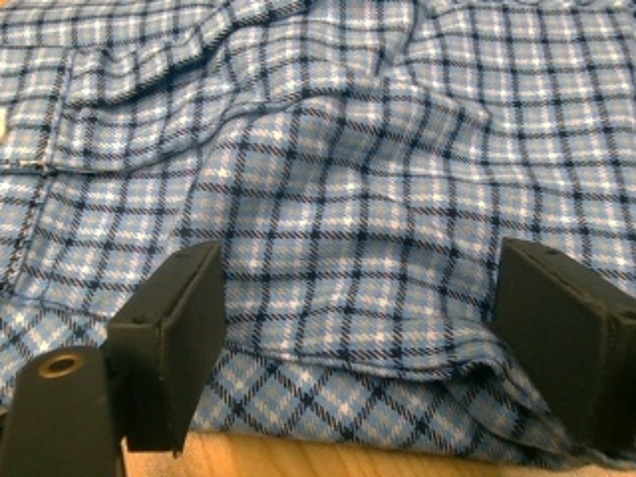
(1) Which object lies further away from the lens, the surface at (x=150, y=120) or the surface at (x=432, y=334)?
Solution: The surface at (x=150, y=120)
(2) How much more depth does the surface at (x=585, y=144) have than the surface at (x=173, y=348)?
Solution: 74 millimeters
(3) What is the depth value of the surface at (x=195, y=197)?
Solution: 119 millimeters
